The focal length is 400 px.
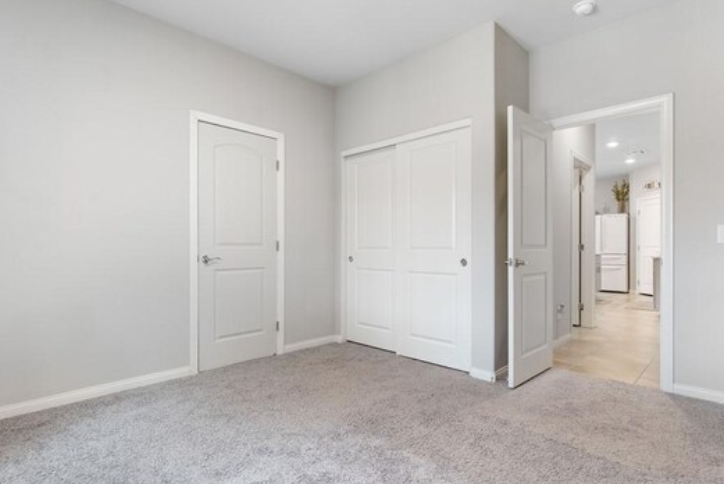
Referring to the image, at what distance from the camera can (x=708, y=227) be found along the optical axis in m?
2.75

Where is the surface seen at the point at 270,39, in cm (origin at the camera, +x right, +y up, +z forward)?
(-78, 169, 332)

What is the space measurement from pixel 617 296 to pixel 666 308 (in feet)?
20.2

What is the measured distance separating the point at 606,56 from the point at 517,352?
2.37 metres

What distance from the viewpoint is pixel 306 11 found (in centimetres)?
294

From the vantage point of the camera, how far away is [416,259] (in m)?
3.65

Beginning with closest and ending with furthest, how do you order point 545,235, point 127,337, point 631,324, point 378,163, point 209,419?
1. point 209,419
2. point 127,337
3. point 545,235
4. point 378,163
5. point 631,324

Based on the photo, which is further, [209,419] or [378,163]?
[378,163]

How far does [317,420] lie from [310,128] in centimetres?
286

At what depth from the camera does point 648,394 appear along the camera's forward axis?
2837 millimetres

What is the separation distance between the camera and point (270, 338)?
3.72 m

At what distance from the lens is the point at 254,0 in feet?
9.13

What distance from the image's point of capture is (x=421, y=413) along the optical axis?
2.46 m

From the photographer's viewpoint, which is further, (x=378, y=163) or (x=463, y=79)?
(x=378, y=163)

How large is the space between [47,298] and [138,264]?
57 centimetres

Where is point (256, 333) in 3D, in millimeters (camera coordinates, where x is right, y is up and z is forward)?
(-967, -825, 3609)

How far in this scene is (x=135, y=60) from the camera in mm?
2861

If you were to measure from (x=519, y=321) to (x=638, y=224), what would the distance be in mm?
7412

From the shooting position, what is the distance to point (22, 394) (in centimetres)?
235

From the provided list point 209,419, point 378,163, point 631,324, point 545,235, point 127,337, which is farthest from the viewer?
point 631,324

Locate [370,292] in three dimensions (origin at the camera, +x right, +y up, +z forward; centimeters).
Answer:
(7, -51, 405)

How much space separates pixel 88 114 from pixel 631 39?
3.91 meters

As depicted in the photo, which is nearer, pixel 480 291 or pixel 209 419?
pixel 209 419
